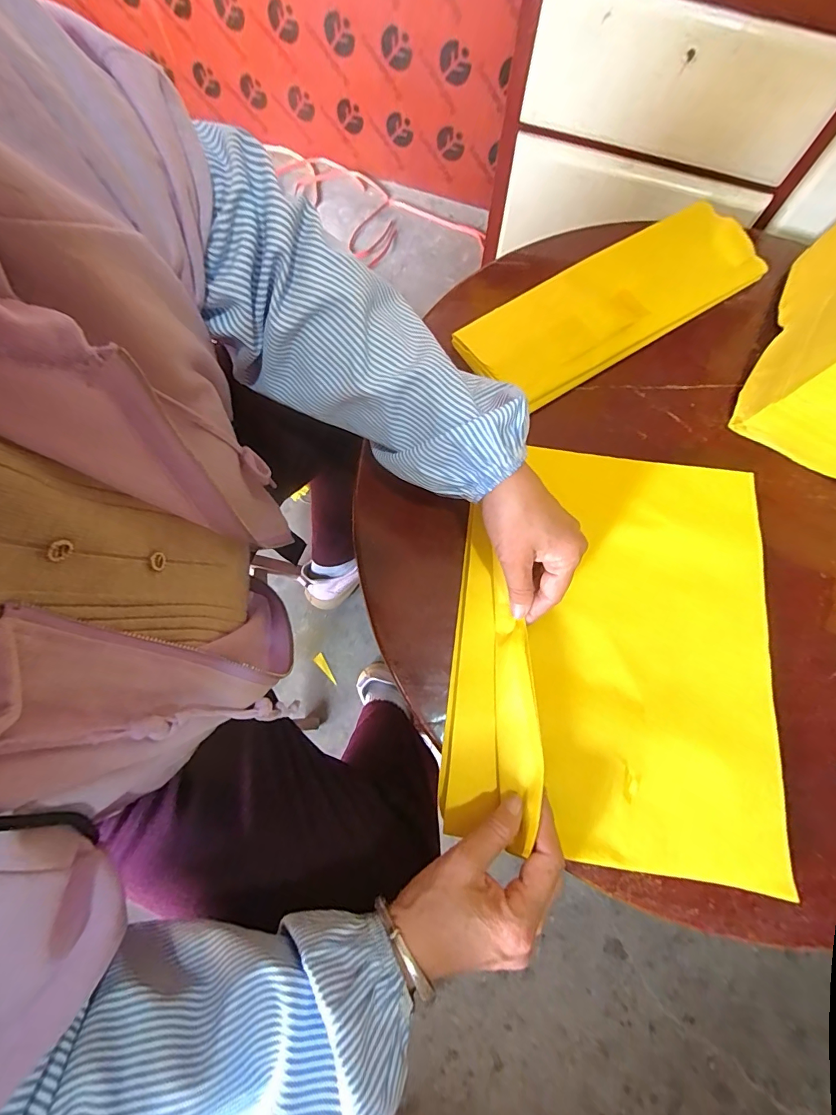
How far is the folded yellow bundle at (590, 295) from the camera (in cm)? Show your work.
Endpoints: (475, 373), (740, 225)
Real size ≈ 33.9 cm
Size in pixels = √((740 - 475)² + (373 - 225)²) = 304 px
Focal length ≈ 430 px
Distance = focal length · real size / size in pixels = 430 · 33.9 / 304 = 48.0 cm
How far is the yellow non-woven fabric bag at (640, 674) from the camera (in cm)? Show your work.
Endpoints: (623, 459), (626, 872)
Real size ≈ 35.7 cm
Size in pixels = √((626 - 623)² + (872 - 459)²) = 413 px
Distance = focal length · real size / size in pixels = 430 · 35.7 / 413 = 37.2 cm
